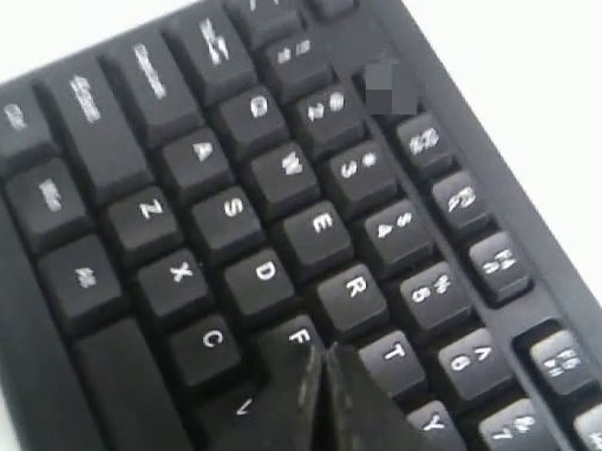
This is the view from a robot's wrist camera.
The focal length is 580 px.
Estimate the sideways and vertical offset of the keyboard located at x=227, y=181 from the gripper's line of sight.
Slide 2.4 centimetres to the left and 3.9 centimetres up.
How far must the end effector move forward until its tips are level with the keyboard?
I'd say 4.9 centimetres.
